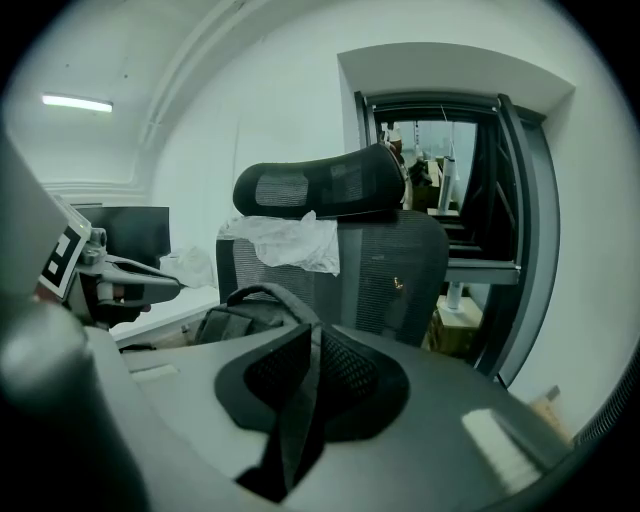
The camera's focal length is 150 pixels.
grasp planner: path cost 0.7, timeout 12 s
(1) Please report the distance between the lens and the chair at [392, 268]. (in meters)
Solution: Approx. 0.270m
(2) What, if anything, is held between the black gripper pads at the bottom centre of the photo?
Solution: A dark strap
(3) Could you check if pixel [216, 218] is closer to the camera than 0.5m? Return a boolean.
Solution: False
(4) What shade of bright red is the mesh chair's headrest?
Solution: It's black, not red.
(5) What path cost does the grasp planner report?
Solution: 0.7
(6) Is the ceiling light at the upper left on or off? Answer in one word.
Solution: On
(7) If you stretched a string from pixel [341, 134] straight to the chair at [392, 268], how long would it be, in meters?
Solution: Approx. 0.453m
